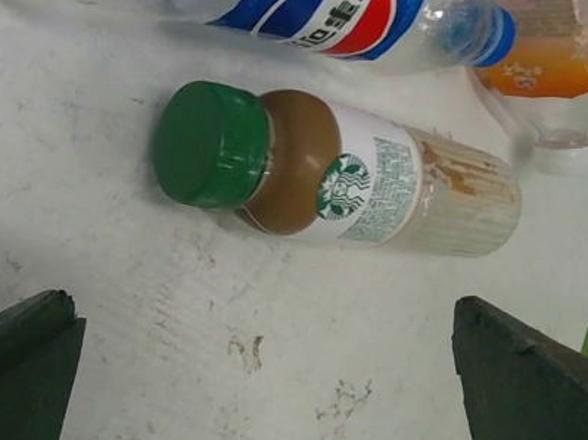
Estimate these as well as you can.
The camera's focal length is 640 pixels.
Does the surface at <451, 383> or the surface at <304, 225> sit farther from the camera?
[a] the surface at <451, 383> [b] the surface at <304, 225>
=> [a] the surface at <451, 383>
Measure the surface at <16, 222> to the surface at <544, 418>, straight line.
[a] 0.052 m [b] 0.160 m [c] 0.091 m [d] 0.029 m
=> [b] 0.160 m
the surface at <283, 421> further than 0.2 m from cam
[a] No [b] Yes
=> [b] Yes
How do the surface at <90, 234> and the surface at <544, 418> compare, which is closer to the camera?
[a] the surface at <90, 234> [b] the surface at <544, 418>
=> [b] the surface at <544, 418>
Roughly how much farther back than the surface at <16, 222> is the surface at <380, 415>?
[a] 0.130 m [b] 0.091 m
=> [a] 0.130 m
